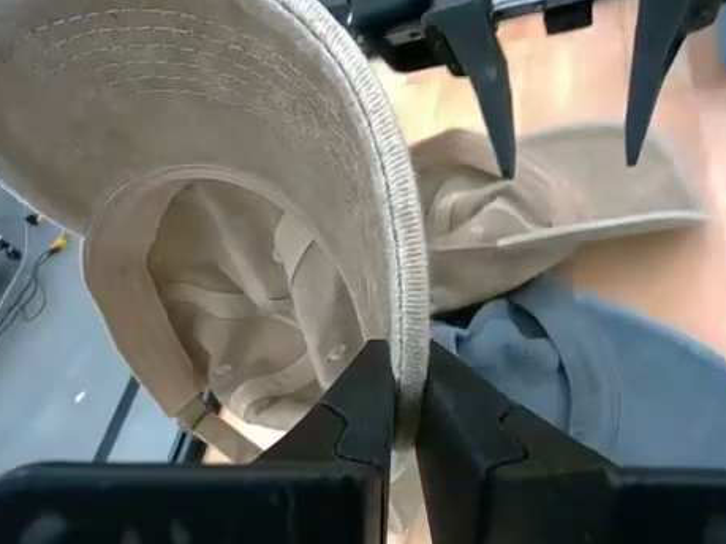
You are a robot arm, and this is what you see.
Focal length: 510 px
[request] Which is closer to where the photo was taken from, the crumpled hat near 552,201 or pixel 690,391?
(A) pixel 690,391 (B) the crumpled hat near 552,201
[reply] (A)
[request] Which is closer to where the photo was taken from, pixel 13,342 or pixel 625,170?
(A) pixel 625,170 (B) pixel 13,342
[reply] (A)
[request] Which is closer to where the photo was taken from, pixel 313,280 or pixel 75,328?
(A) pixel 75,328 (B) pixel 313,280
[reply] (B)
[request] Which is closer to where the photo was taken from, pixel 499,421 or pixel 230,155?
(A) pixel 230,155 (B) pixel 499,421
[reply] (B)
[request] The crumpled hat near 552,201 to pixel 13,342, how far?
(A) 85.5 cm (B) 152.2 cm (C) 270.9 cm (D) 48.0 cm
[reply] (C)
